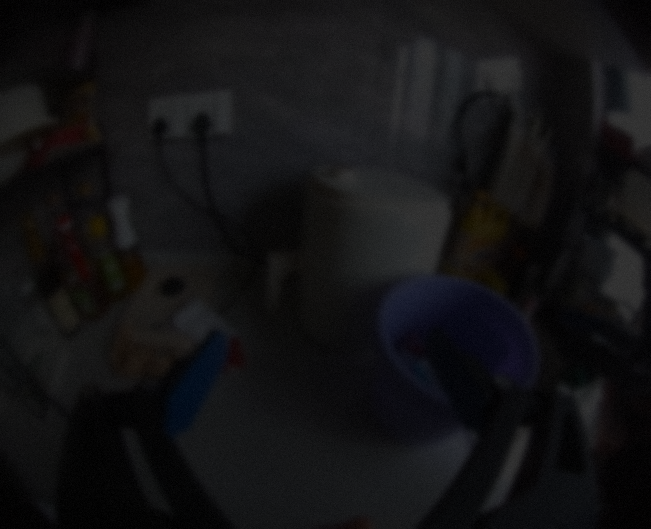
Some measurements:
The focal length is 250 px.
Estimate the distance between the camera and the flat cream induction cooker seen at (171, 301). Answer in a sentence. The depth is 0.400 meters.
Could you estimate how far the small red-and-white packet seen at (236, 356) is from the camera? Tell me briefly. 0.343 meters.
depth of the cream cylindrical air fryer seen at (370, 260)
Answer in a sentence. The cream cylindrical air fryer seen at (370, 260) sits about 0.302 meters away.
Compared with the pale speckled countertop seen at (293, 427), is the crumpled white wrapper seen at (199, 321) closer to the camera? no
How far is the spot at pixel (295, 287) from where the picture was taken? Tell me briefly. Roughly 0.526 meters from the viewpoint.
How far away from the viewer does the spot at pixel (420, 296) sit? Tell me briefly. Maybe 0.303 meters.
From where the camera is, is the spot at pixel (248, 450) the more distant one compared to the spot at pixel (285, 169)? no
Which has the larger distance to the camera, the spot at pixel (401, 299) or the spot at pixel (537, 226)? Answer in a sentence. My answer is the spot at pixel (537, 226).
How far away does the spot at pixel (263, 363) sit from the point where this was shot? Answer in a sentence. The depth is 0.355 meters.
